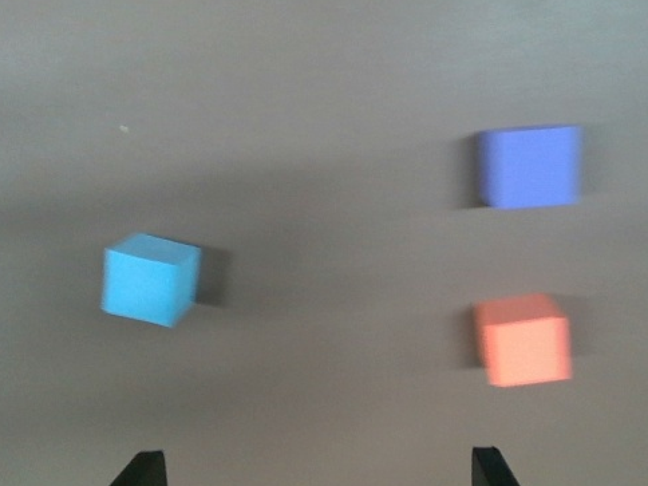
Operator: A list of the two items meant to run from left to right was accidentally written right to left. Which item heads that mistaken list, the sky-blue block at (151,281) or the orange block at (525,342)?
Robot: the orange block
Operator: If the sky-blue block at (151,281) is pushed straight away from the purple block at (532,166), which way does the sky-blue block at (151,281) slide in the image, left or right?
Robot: left
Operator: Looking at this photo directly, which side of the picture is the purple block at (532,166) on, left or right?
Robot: right
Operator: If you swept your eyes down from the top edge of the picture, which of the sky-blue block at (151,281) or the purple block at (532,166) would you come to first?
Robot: the purple block
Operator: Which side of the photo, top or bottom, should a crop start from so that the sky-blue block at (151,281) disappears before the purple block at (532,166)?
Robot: bottom
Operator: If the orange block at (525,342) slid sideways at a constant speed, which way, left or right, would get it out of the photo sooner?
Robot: right
